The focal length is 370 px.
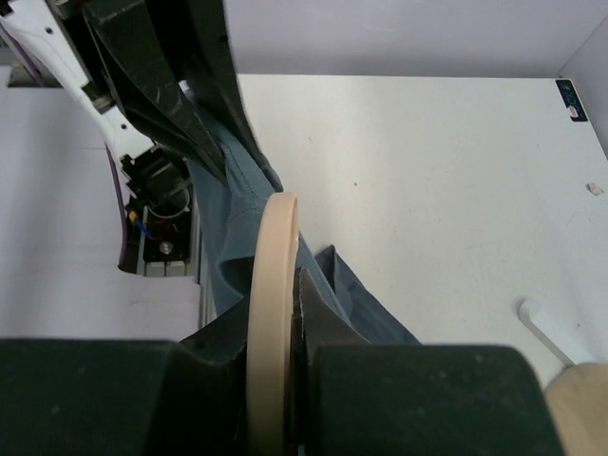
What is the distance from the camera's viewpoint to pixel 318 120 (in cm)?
69.4

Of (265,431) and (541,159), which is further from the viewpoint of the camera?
(541,159)

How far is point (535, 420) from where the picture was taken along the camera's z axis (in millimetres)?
31

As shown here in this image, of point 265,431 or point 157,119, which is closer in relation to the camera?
point 265,431

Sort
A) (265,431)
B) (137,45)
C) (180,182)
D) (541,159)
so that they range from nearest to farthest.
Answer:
1. (265,431)
2. (137,45)
3. (180,182)
4. (541,159)

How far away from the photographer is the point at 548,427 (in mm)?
31

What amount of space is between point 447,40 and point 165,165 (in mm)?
594

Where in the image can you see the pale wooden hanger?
(271, 275)

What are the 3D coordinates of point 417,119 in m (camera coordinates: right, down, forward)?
(0.217, -0.219, 0.710)

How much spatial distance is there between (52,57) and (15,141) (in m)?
0.32

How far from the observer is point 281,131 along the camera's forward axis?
0.68 metres

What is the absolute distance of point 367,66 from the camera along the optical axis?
76.8 cm

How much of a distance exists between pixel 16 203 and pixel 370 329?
1.940ft

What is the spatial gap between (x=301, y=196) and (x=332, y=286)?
164mm

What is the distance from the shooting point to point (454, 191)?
2.134 ft

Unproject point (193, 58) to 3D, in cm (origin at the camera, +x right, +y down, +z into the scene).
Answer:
(-5.9, -9.4, 19.8)

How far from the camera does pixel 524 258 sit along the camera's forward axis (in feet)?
1.99

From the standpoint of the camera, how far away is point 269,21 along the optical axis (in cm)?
66.5
